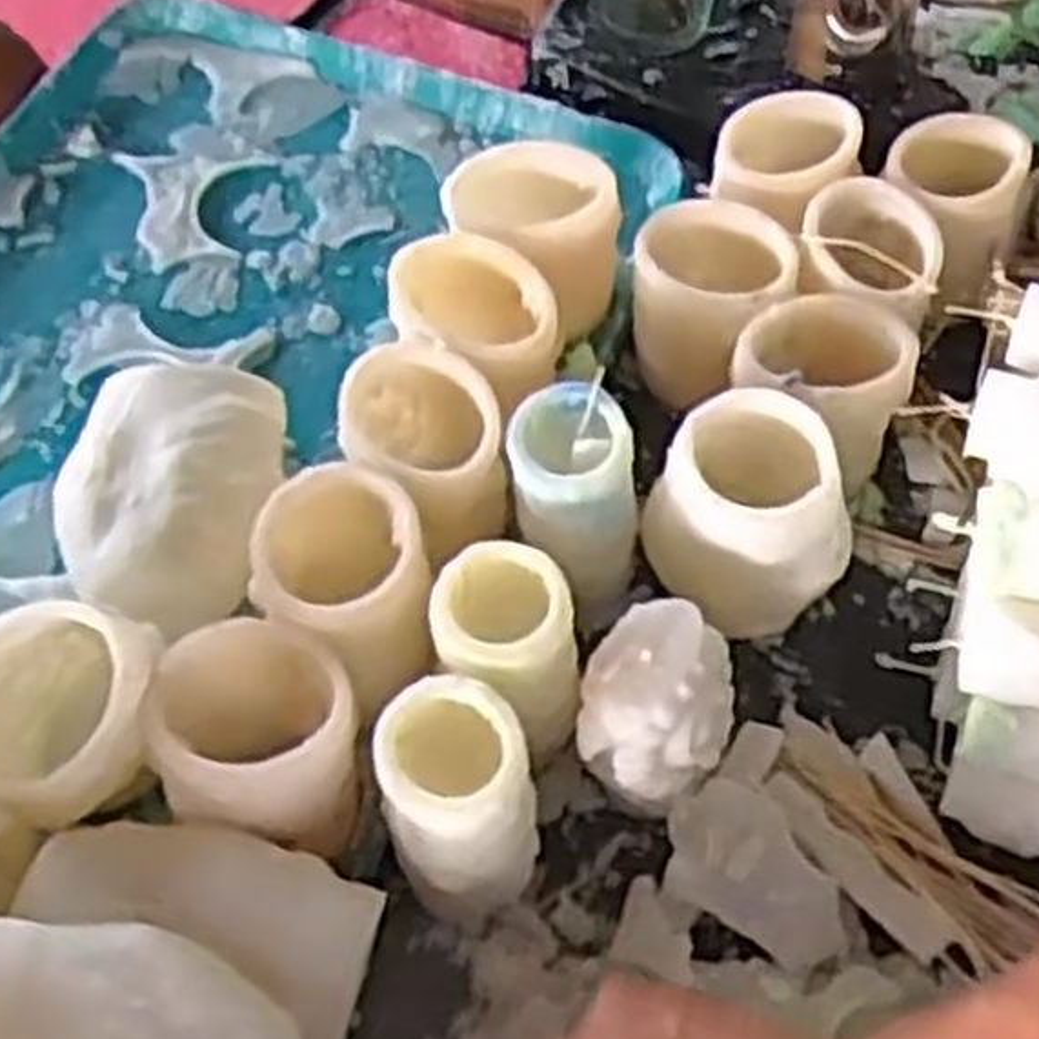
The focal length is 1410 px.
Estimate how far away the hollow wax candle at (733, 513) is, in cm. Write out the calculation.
Edges: (749, 387), (749, 639)
Real size ≈ 10.4 cm
Apparent size = 639 - 387 = 252 px
Depth = focal length × real size / apparent size = 1410 × 10.4 / 252 = 58.2 cm
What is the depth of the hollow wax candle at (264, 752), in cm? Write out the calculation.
Edges: (260, 617), (260, 836)
Real size ≈ 8.0 cm
Apparent size = 836 - 617 = 219 px
Depth = focal length × real size / apparent size = 1410 × 8.0 / 219 = 51.5 cm
